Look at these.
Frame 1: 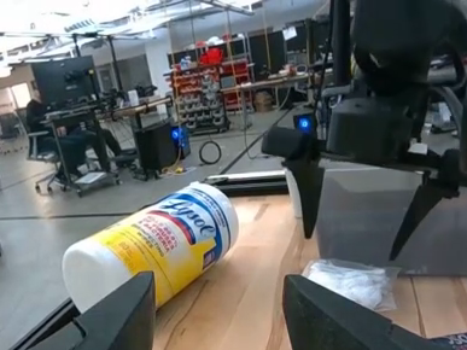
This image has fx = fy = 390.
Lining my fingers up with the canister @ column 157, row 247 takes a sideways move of 4.1 cm to the left.
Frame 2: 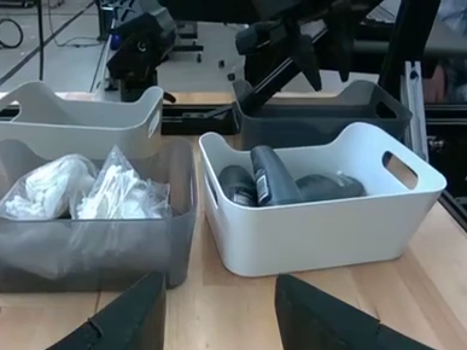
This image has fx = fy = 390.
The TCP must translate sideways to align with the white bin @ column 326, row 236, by 10.5 cm to the right.
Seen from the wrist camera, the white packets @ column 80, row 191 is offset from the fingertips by 10.4 cm to the left.
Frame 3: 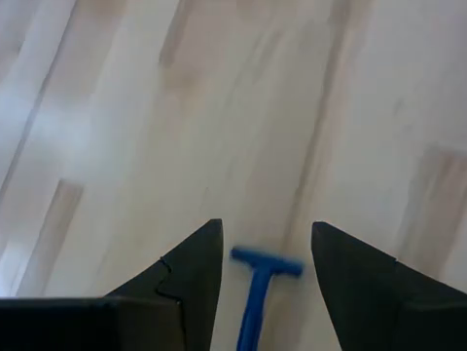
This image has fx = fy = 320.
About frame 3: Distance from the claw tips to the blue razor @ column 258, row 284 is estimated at 7.1 cm.
